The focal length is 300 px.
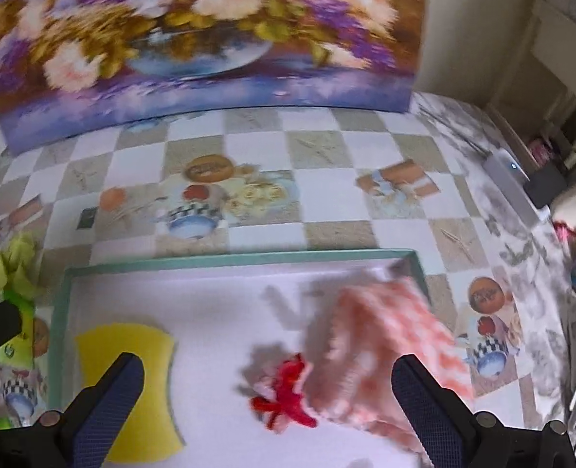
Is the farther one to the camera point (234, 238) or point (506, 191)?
point (506, 191)

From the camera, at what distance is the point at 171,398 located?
0.591 ft

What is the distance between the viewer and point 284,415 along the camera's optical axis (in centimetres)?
16.8

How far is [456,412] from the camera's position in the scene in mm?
64

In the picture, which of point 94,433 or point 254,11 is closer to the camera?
point 94,433

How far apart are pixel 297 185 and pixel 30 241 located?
0.29 m

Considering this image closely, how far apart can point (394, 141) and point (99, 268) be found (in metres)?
0.34

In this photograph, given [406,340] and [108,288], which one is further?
[108,288]

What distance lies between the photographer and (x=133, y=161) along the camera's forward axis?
0.29 m

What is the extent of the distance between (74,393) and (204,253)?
0.17m

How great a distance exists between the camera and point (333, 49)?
1.020ft

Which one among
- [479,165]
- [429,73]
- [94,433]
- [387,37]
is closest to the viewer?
[94,433]

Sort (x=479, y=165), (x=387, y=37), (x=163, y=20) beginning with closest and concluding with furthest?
1. (x=163, y=20)
2. (x=387, y=37)
3. (x=479, y=165)

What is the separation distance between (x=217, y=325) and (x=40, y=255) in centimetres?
20.5

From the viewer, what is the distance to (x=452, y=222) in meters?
0.29

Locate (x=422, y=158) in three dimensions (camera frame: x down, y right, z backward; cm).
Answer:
(-9.4, 16.4, -33.2)

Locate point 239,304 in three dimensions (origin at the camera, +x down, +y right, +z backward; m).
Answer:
(0.054, -0.037, -0.223)

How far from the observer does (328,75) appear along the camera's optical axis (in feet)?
1.09

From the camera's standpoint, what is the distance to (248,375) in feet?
0.64

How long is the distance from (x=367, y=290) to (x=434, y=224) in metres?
0.14

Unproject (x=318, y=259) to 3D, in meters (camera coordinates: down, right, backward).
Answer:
(0.020, 0.024, -0.230)

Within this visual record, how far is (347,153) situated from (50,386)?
0.36m

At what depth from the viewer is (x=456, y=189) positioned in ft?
1.04
